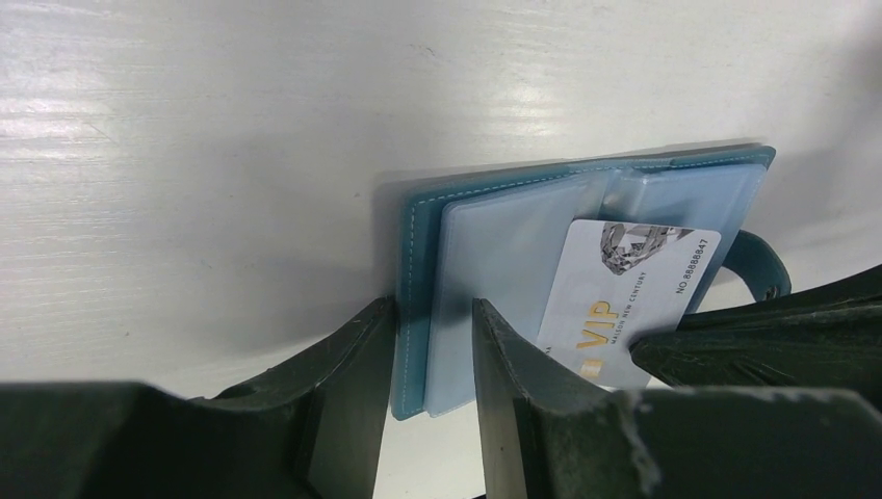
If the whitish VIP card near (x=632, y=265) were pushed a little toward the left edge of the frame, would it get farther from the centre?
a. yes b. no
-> b. no
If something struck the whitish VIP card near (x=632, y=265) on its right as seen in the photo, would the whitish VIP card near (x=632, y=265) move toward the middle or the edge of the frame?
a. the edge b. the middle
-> b. the middle
